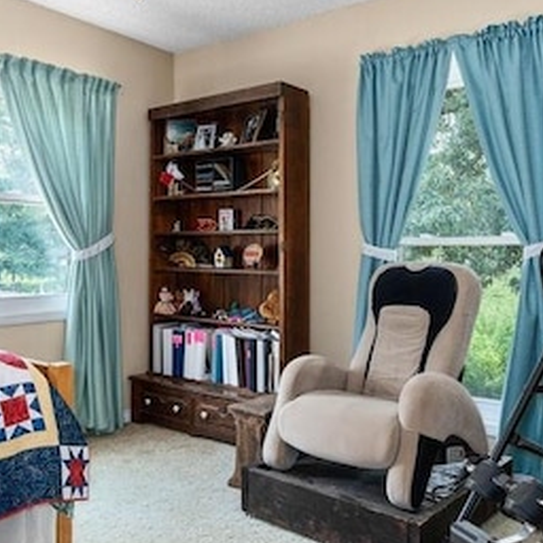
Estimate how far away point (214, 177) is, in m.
4.078
